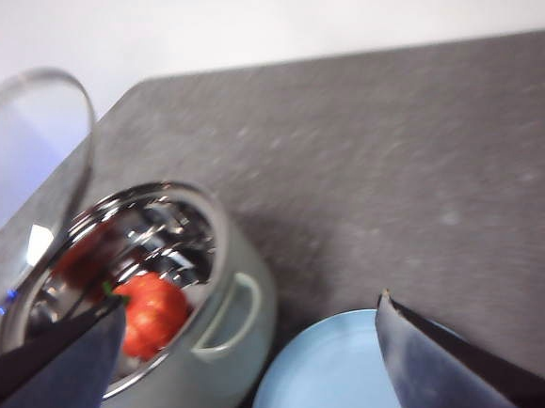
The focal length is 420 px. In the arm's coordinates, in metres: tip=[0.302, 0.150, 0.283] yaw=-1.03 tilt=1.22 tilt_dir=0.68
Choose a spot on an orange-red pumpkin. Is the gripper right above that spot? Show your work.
Orange-red pumpkin: pixel (152, 311)
Spot straight below the gripper: below the image
Offset right in the image ~ -0.155 m
Offset up in the image ~ 0.148 m
Image right, in the arm's axes = (cos(yaw), sin(yaw)) = (cos(-1.03), sin(-1.03)) = (0.515, -0.857)
Image up, in the arm's axes = (-sin(yaw), cos(yaw)) = (0.857, 0.515)
Move = offset right * image right + offset up * image up = -0.155 * (0.515, -0.857) + 0.148 * (0.857, 0.515) = (0.047, 0.209) m
New position = tip + move = (0.302, 0.150) + (0.047, 0.209) = (0.349, 0.359) m
Distance to move = sqrt(0.047**2 + 0.209**2) = 0.214 m
Lined up (within 0.02 m)? 0.214 >= 0.02, so no
